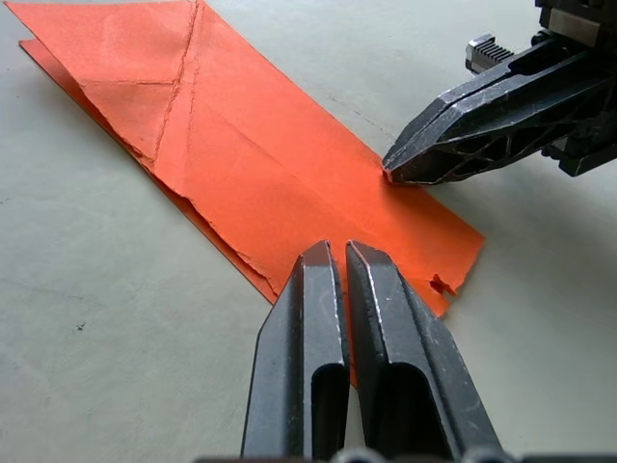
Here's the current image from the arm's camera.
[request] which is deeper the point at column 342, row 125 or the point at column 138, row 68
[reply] The point at column 342, row 125.
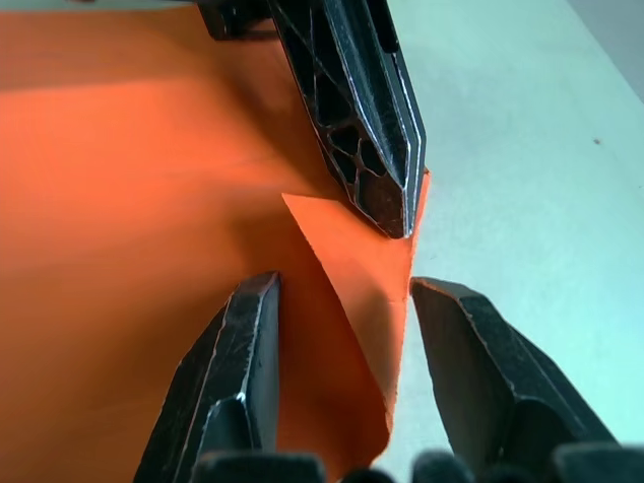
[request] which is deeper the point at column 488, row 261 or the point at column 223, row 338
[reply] The point at column 488, row 261.
